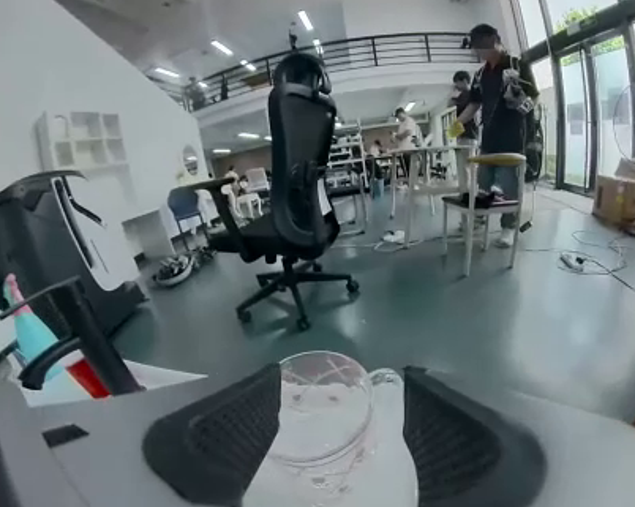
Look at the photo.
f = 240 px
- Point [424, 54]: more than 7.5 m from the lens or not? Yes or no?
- No
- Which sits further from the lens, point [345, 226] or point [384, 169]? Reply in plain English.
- Of point [384, 169] and point [345, 226], the more distant from the viewpoint is point [384, 169].
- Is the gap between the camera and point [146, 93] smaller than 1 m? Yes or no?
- No
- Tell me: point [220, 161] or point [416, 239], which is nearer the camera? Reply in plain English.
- Out of point [220, 161] and point [416, 239], closest to the camera is point [416, 239].
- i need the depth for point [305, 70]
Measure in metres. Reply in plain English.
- In this image, the depth of point [305, 70] is roughly 0.80 m.
